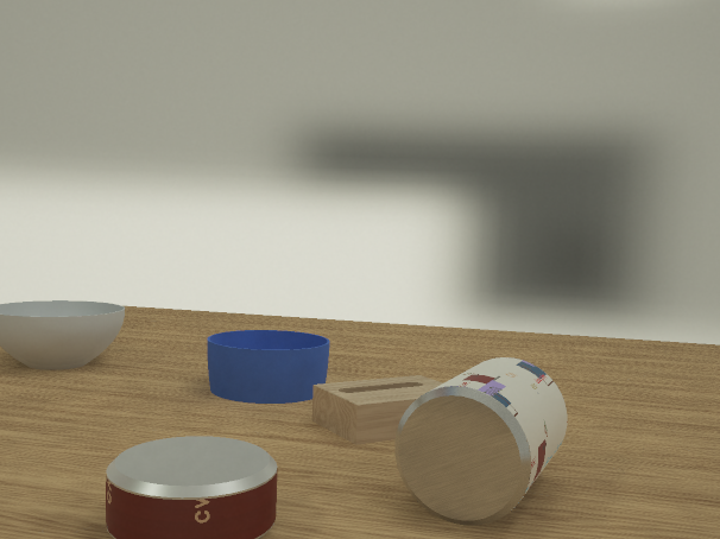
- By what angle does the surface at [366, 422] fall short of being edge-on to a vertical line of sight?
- approximately 0°
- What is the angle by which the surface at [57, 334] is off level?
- approximately 72°
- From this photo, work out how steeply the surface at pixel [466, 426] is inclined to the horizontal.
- approximately 90°
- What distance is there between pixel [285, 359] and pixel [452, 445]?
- approximately 10.3 inches
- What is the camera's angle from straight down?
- approximately 86°
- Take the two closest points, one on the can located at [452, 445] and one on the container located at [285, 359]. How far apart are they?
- approximately 6.9 inches
